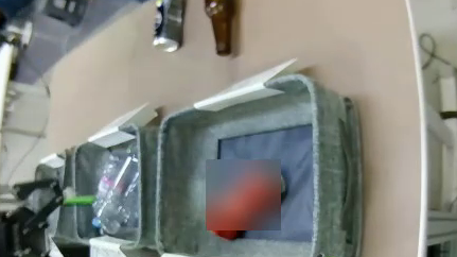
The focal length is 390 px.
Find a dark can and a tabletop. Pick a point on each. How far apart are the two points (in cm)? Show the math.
Dark can: pixel (167, 20), depth ≈ 72.1 cm
Tabletop: pixel (311, 14), depth ≈ 51.4 cm
Offset in the image plane ≈ 23.8 cm
Depth offset = 72.1 - 51.4 = 20.7 cm
Straight-line distance = √(offset in the image plane² + depth offset²) = √(23.8² + 20.7²) = 31.5 cm
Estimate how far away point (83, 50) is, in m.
1.125
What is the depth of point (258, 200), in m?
0.563
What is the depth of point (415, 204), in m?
0.395
